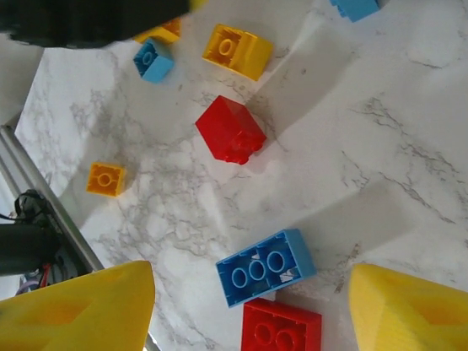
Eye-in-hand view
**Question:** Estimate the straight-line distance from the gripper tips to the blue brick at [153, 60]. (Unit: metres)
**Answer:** 0.281

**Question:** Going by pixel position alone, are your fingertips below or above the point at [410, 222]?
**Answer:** below

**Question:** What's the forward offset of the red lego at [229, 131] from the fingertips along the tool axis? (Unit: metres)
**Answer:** 0.153

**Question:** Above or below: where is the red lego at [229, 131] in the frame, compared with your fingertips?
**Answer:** above

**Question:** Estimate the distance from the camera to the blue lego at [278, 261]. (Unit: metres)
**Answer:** 0.216

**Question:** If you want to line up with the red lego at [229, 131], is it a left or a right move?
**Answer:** left

